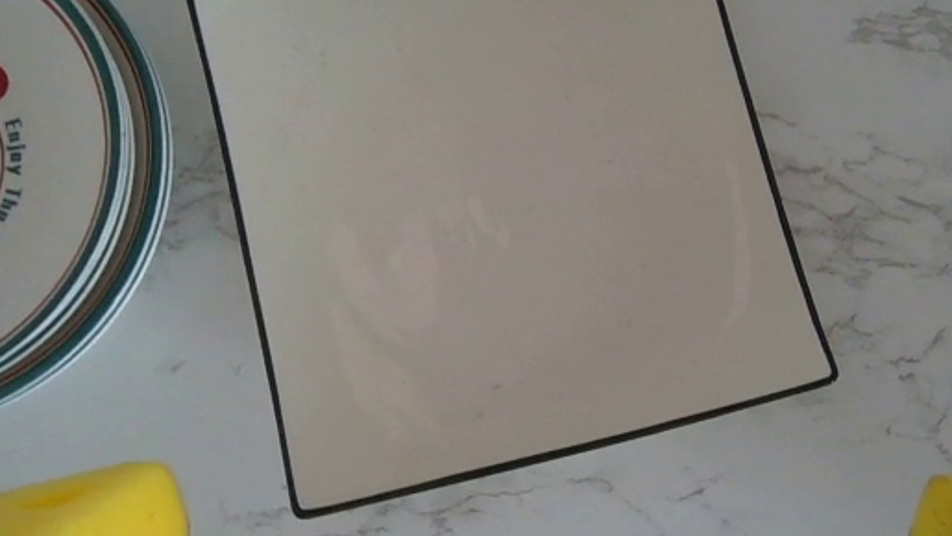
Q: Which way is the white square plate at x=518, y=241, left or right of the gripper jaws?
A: Left.
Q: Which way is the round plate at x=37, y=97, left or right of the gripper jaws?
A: Left.
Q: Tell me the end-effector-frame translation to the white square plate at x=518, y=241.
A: 1.5 cm to the left, 6.2 cm down, 20.5 cm forward.
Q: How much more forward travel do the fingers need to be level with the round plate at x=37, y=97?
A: 19.9 cm.
